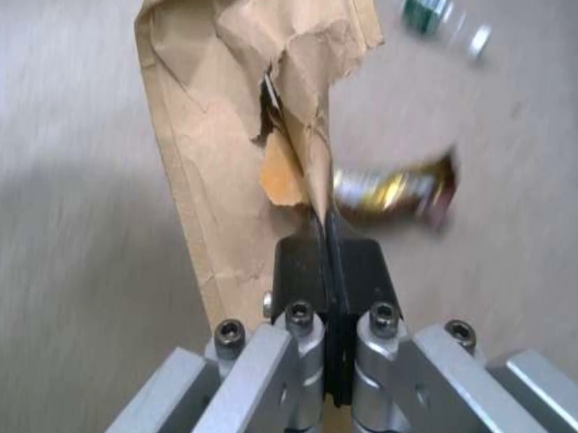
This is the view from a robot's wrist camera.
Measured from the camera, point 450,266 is 0.35 m away.
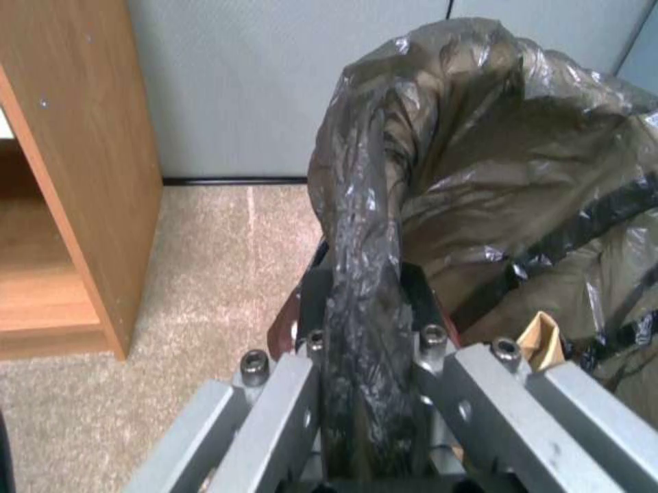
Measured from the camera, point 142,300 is 0.58 m away.
